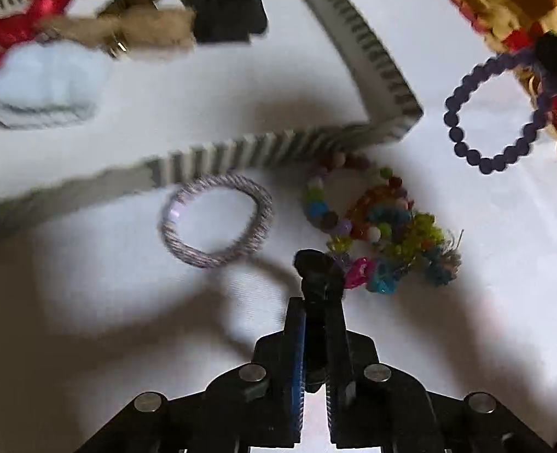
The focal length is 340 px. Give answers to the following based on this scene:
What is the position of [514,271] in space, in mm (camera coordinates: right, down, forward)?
(201, 40, 235)

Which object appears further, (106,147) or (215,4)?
(215,4)

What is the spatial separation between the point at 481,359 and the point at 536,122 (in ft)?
0.57

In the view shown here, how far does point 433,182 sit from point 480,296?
97 mm

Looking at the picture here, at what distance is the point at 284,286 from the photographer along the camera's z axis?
0.609 feet

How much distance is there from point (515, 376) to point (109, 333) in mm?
286

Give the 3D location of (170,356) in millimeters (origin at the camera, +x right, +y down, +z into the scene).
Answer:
(-56, 66, 158)

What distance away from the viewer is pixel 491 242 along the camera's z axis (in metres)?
0.24

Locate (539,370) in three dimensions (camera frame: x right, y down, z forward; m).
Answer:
(0.222, 0.129, 0.207)

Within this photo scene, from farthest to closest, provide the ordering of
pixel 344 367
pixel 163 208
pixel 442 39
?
pixel 442 39 → pixel 163 208 → pixel 344 367

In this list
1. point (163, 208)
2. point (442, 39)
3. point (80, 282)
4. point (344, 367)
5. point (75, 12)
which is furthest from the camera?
point (442, 39)

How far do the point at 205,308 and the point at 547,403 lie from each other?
0.30 m

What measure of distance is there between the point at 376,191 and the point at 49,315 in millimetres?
215

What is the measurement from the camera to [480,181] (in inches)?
10.23

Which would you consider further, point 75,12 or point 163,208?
point 75,12

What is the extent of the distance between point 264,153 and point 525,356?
10.22 inches

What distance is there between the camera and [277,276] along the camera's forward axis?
0.19m

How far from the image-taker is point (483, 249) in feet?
0.77

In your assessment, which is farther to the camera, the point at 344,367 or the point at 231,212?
the point at 231,212

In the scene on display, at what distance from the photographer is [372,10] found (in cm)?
32.1

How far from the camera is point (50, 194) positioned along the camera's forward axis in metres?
0.14

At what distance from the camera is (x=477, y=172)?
0.26 m

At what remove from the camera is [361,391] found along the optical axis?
0.07 metres
